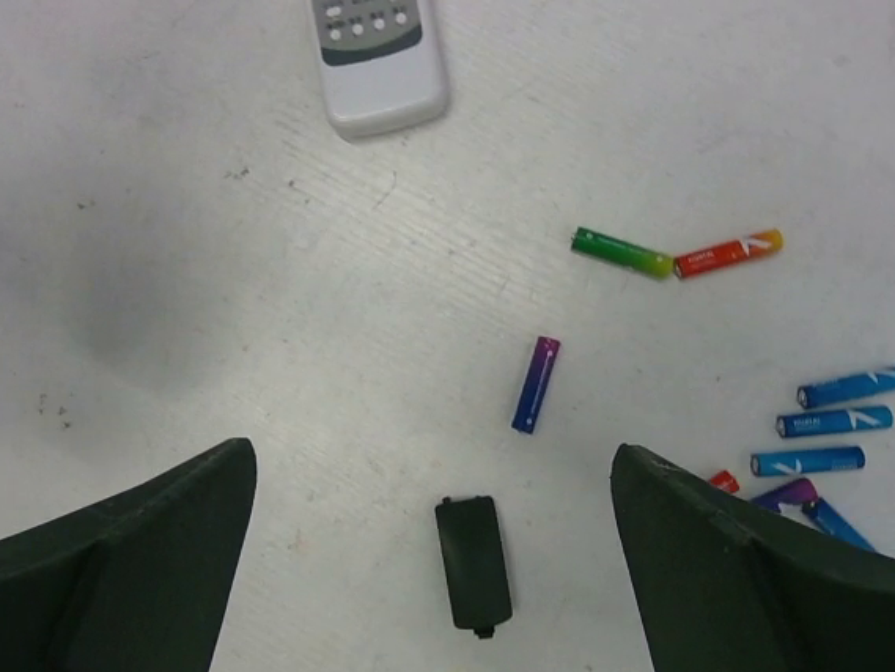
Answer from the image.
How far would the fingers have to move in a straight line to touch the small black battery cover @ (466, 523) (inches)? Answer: approx. 5.4 in
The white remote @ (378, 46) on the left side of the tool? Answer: yes
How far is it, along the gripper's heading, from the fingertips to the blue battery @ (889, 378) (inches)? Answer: approx. 3.2 in
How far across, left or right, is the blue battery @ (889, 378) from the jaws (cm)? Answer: 18.7 cm right
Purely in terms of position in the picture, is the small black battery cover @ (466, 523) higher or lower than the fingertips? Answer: lower
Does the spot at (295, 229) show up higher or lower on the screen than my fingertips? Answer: higher
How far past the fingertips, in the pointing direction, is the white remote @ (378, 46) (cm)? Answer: approx. 19.4 cm
